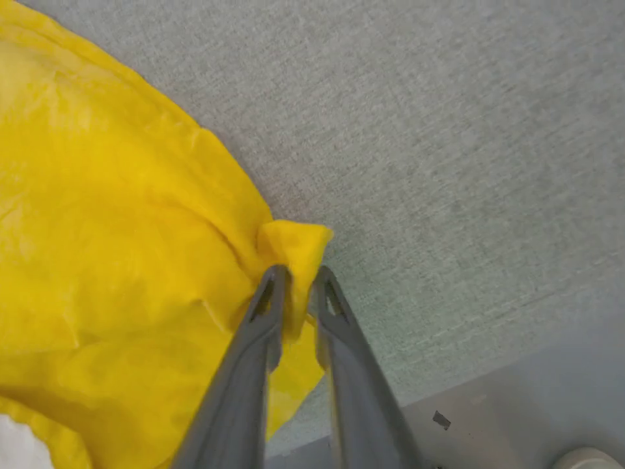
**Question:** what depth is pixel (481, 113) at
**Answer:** I'd estimate 0.102 meters.

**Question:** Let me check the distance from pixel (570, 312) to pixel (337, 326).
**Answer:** Roughly 0.083 meters.

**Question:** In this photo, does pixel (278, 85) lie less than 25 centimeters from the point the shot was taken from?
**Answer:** Yes

